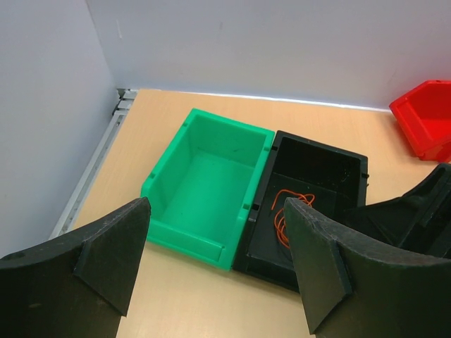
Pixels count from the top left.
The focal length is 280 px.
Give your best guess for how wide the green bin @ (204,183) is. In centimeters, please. roughly 11.9 cm
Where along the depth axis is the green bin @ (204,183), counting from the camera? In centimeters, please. Approximately 40.0 cm.
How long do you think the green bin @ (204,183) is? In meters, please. Roughly 0.181 m at its longest.
